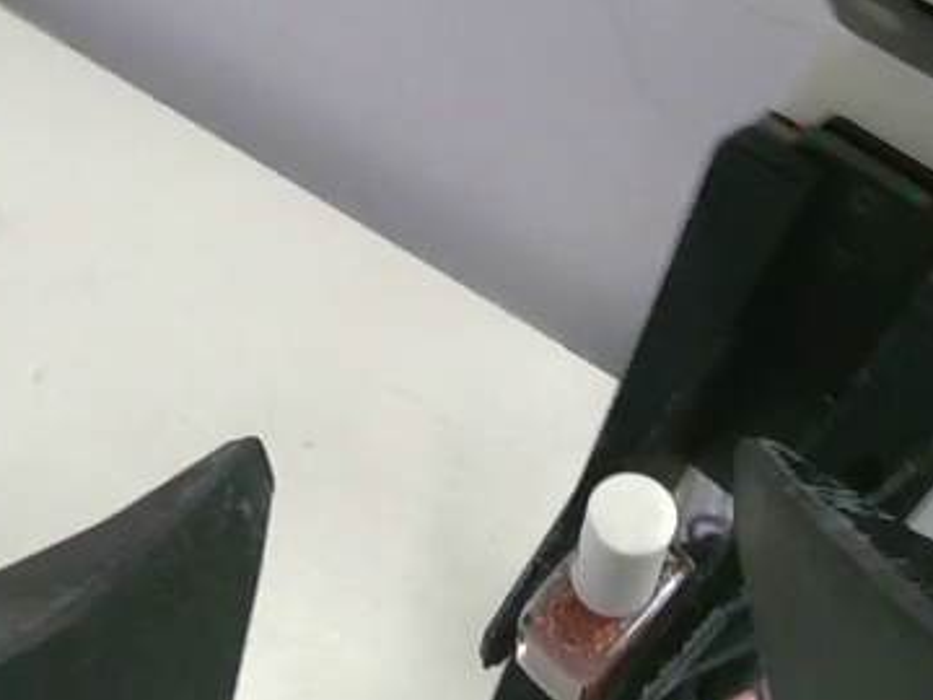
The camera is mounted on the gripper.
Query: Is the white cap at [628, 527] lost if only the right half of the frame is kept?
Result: no
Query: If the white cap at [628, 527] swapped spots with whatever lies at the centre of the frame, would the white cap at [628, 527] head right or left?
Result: left
